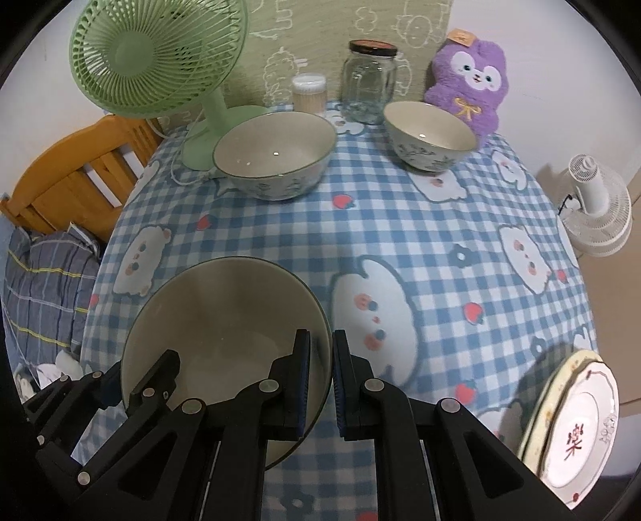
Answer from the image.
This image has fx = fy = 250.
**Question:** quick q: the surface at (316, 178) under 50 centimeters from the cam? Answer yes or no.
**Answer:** Yes.

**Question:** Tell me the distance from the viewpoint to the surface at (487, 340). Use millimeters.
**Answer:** 192 millimeters.

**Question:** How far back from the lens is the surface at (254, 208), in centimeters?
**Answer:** 26.7 centimeters.

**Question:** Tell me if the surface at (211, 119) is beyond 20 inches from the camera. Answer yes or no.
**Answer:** No.

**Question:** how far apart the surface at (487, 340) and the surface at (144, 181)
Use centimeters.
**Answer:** 50.7 centimeters.

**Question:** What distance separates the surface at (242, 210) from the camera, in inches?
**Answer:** 10.5 inches.

